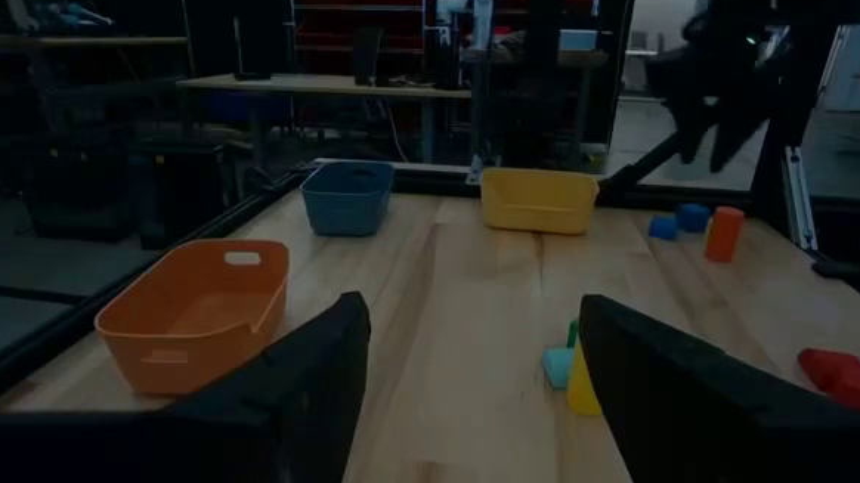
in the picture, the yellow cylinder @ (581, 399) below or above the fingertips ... Below.
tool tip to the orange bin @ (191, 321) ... 38.0 centimetres.
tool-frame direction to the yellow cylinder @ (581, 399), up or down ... Down.
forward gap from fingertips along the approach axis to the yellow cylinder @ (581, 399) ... 17.2 centimetres.
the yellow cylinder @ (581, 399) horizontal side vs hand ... Right.
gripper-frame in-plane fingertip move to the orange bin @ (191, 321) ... 22.6 centimetres left / 15.3 centimetres down.
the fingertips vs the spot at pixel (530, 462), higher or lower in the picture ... Higher.
